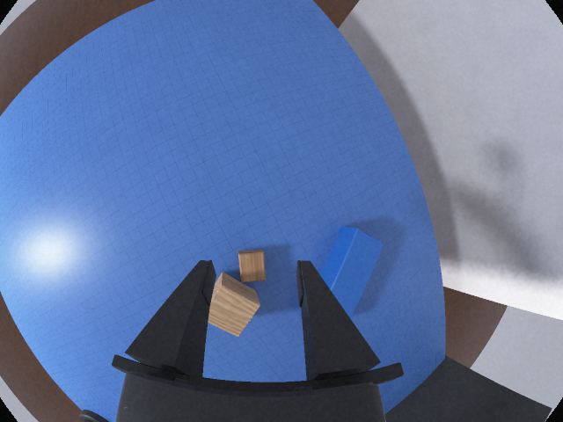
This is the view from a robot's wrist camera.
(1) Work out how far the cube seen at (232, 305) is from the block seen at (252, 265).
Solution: ~1.9 inches.
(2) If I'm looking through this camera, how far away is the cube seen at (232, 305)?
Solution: ~7.5 inches.
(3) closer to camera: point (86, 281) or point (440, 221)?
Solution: Point (86, 281).
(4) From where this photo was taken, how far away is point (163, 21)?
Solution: ~7.9 inches.
